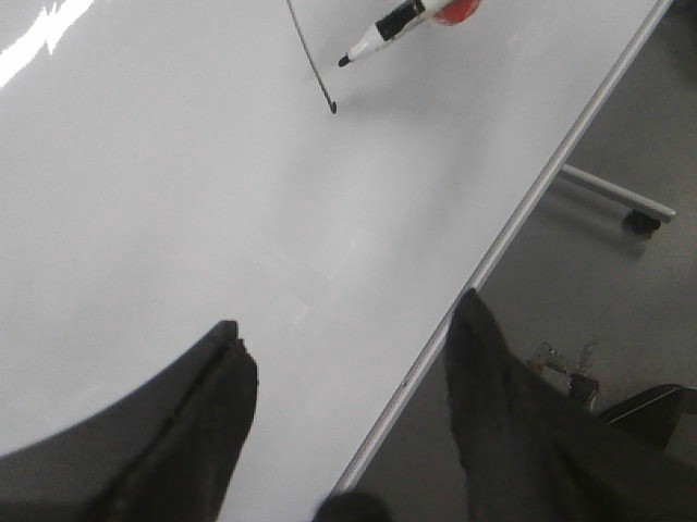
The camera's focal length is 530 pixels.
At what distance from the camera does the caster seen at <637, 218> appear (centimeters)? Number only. 120.6
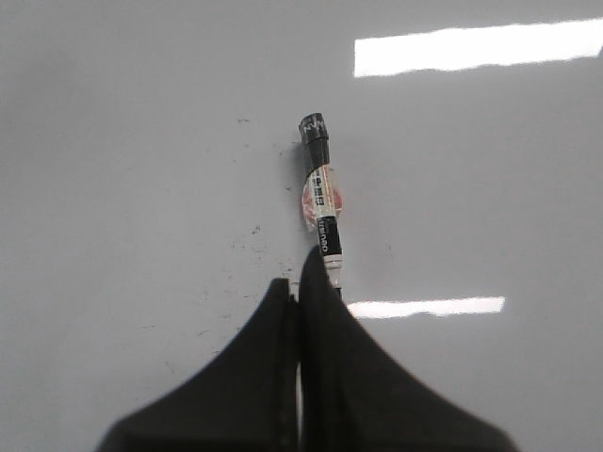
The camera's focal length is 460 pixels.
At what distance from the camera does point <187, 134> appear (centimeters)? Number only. 37.6
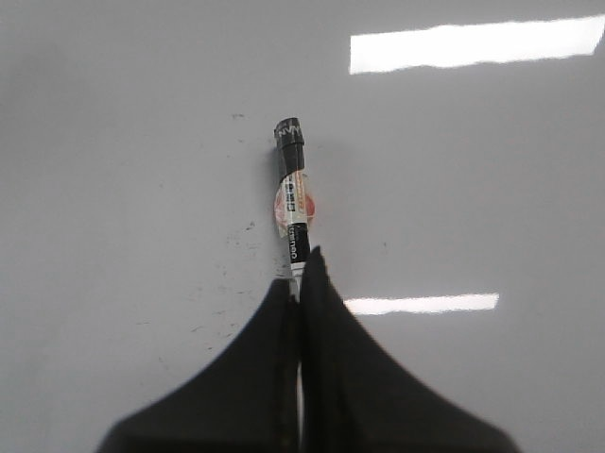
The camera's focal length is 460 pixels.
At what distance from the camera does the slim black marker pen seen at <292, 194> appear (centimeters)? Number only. 34.0
